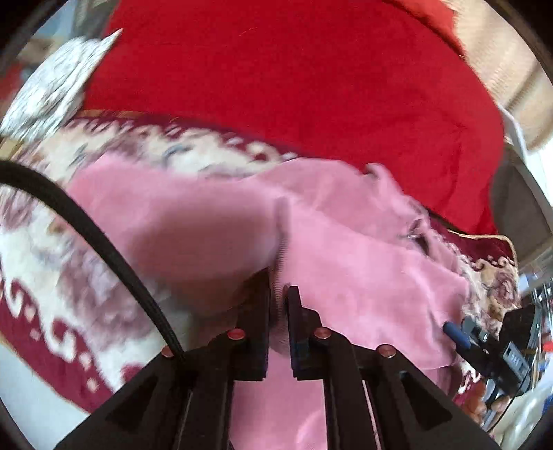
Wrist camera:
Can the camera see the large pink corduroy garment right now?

Yes.

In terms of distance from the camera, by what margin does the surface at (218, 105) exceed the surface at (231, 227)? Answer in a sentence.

Depth difference is 16.5 cm.

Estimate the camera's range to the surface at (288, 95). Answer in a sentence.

It's 32.7 cm away.

